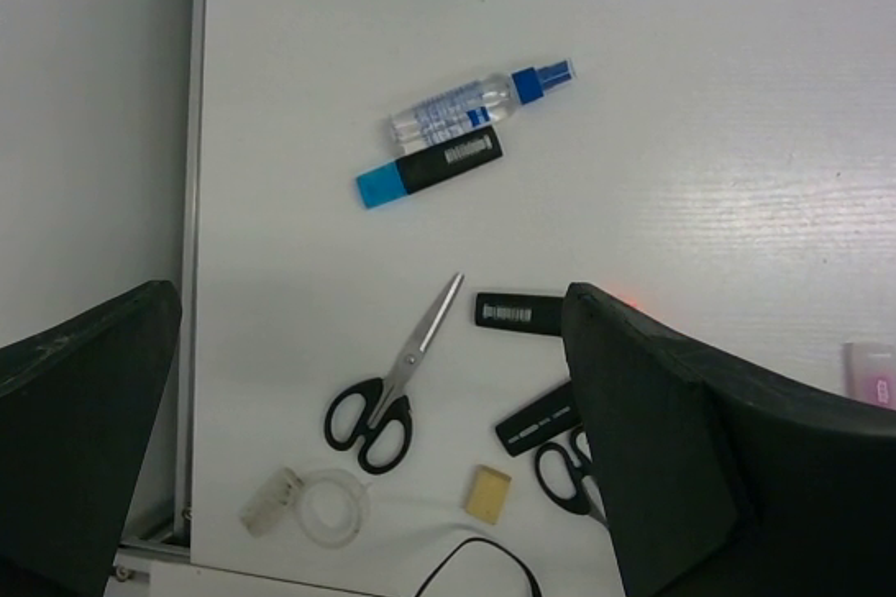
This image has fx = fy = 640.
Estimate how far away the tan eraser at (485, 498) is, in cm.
43.9
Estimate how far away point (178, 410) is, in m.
0.533
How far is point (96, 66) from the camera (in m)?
0.512
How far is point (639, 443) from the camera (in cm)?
10.4
